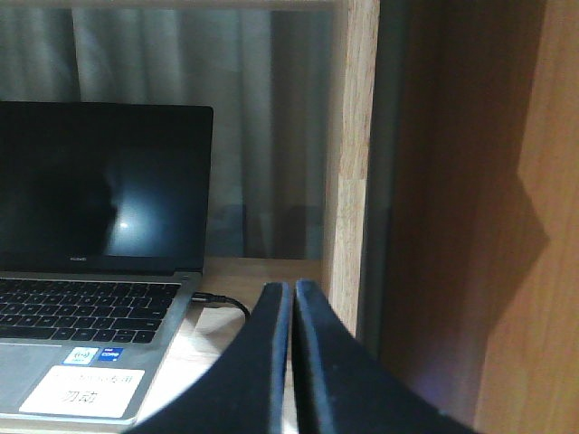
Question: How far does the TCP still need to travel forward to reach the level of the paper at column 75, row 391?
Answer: 0.19 meters

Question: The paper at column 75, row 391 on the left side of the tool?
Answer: Yes

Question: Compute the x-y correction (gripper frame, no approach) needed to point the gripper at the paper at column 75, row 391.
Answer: Left 0.17 meters, then down 0.20 meters

